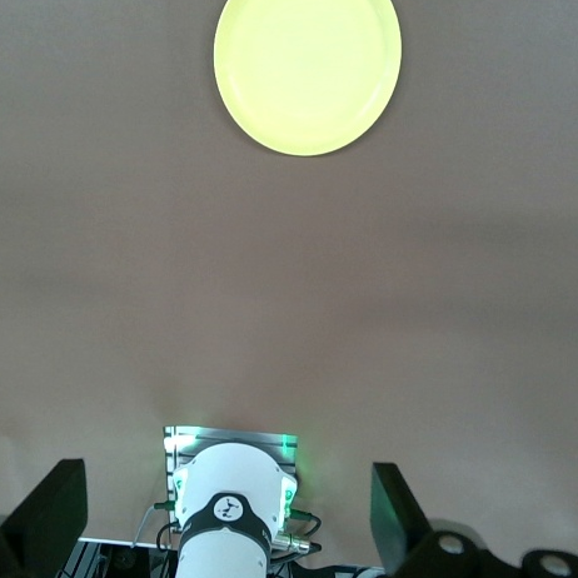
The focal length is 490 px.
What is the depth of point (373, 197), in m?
0.544
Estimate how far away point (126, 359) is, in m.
0.653
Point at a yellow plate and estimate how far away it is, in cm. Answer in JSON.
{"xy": [305, 64], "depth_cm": 48.6}
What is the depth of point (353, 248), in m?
0.570
